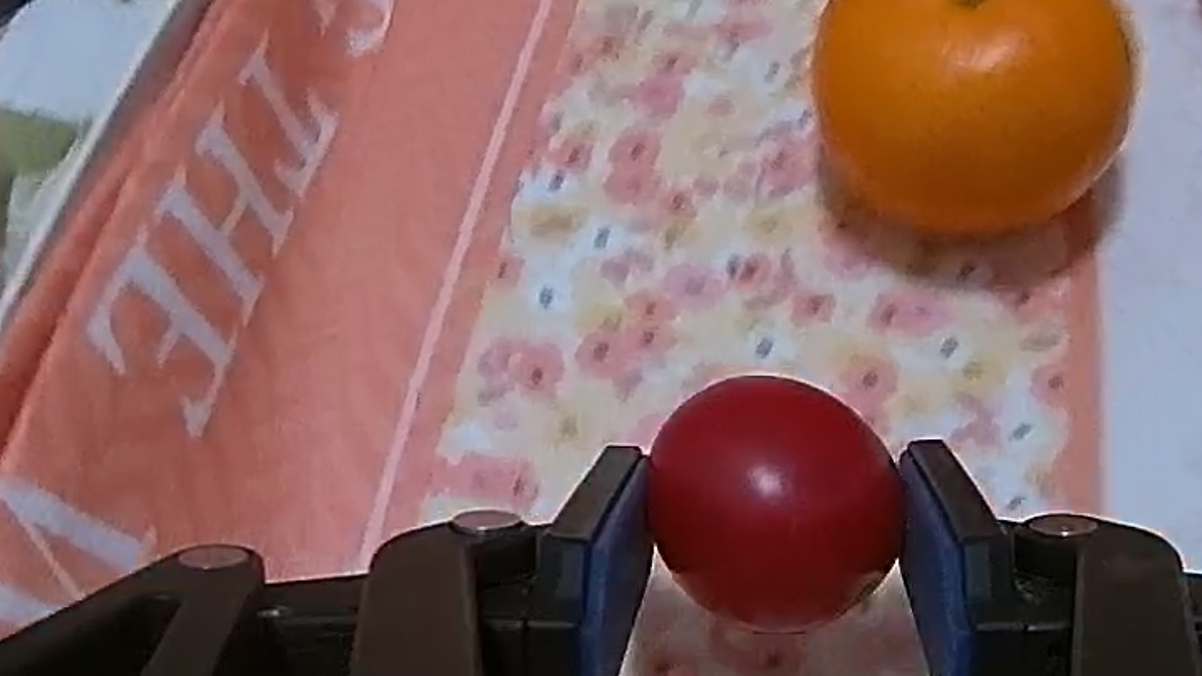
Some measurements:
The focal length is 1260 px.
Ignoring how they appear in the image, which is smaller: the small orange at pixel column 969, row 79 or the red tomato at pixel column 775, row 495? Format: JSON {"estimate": "red tomato"}
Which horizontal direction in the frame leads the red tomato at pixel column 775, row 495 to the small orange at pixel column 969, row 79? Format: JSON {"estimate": "right"}
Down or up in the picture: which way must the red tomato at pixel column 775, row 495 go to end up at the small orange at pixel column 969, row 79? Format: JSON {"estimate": "up"}
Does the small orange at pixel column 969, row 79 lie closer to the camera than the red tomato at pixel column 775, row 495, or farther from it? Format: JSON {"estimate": "farther"}
